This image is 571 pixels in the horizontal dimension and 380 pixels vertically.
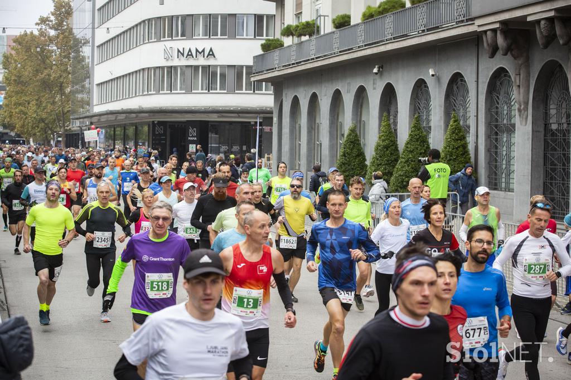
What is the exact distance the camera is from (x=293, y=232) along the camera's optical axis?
13062mm

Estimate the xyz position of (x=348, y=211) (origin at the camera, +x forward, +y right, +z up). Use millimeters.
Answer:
(12906, 922, -315)

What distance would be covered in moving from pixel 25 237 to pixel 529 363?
6898 millimetres

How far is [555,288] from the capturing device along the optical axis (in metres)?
10.4

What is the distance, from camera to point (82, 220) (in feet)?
39.4

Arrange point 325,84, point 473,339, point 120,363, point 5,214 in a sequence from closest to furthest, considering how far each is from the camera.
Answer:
point 120,363, point 473,339, point 5,214, point 325,84

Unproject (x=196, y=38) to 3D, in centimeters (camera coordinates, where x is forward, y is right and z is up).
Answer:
(5859, -597, 1014)

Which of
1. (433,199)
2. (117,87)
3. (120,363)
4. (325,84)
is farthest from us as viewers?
(117,87)

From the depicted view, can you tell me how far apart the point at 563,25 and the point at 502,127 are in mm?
5012

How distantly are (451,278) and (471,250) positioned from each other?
929 millimetres

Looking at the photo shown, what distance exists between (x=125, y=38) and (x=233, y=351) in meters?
65.9

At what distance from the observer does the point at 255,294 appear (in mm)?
7102

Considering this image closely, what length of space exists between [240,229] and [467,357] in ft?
8.68

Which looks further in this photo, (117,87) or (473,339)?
(117,87)

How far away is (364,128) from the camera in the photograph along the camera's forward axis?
32.5 metres

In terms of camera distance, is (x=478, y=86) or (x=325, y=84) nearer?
(x=478, y=86)

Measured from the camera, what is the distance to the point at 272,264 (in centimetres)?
721

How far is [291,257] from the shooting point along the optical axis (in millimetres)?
13391

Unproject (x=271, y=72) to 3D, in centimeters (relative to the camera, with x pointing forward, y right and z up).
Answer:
(3884, -63, 522)

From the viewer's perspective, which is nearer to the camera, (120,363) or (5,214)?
(120,363)

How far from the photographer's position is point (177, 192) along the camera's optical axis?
16.0 meters

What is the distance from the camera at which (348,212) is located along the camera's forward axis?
12.9 metres

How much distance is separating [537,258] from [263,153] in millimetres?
46759
